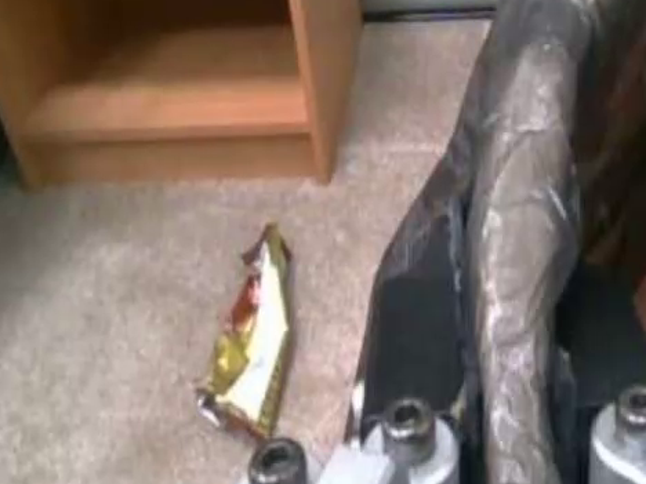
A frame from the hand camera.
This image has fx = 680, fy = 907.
The picture puts point (396,80) at a depth of 98.7 cm.
The camera is separated from point (204,422) by 66.3 cm.
Point (206,36) and point (377,80) are 24.9 cm apart.
Point (206,36) appears at a camera distance of 100.7 cm.
Out of point (33,327) and point (377,80), closest to the camera is point (33,327).
